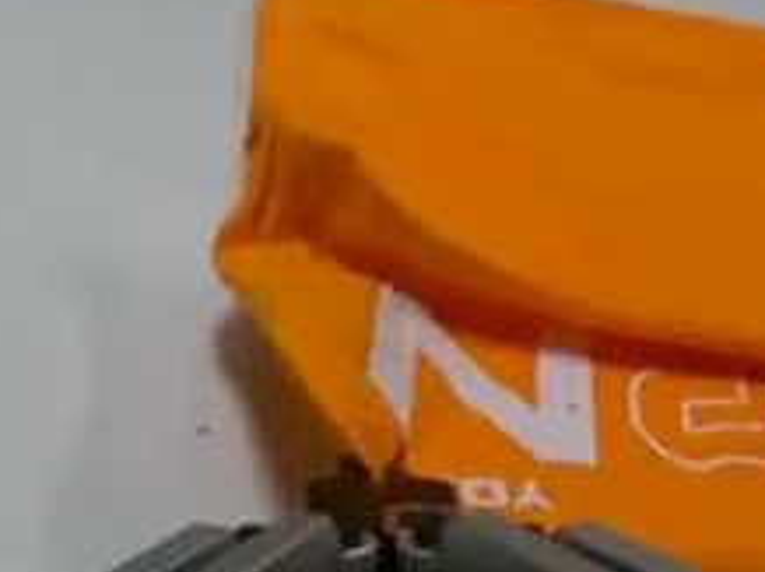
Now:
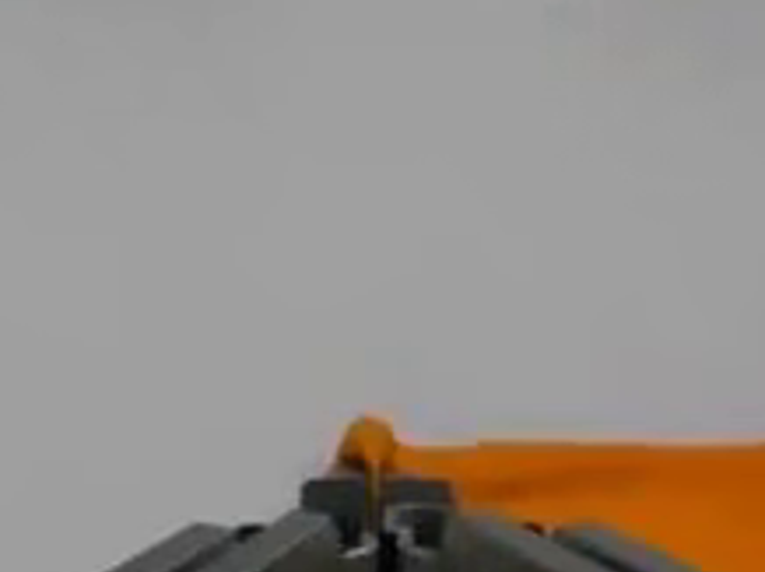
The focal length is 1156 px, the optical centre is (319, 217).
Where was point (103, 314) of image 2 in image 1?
[138, 28]
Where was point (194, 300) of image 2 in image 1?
[197, 29]
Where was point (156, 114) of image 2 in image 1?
out of view
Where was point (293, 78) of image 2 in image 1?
out of view
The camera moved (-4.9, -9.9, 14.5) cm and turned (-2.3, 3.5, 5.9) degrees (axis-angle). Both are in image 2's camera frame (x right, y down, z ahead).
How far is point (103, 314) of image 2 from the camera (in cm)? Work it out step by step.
In image 1: (138, 28)
Lens distortion: small
With the camera's turn undone = (138, 28) rotated by (2.3, -3.5, -5.9) degrees = (42, 1)
Parallax in y = 1 - 314 = -313 px
Pixels from centre = 1 - 217 = -216 px
Depth = (focal length × move down - pixels from centre × move ahead) / parallax = (1156 × (-9.9) - (-216) × 14.5) / (-313) = (-11444.4 - (-3132)) / (-313) = -8312.4 / (-313) = 26.6 cm
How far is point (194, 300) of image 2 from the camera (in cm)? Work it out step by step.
In image 1: (197, 29)
Lens distortion: small
With the camera's turn undone = (197, 29) rotated by (2.3, -3.5, -5.9) degrees = (103, -3)
Parallax in y = -3 - 300 = -303 px
Pixels from centre = -3 - 217 = -220 px
Depth = (focal length × move down - pixels from centre × move ahead) / parallax = (1156 × (-9.9) - (-220) × 14.5) / (-303) = (-11444.4 - (-3190)) / (-303) = -8254.4 / (-303) = 27.2 cm
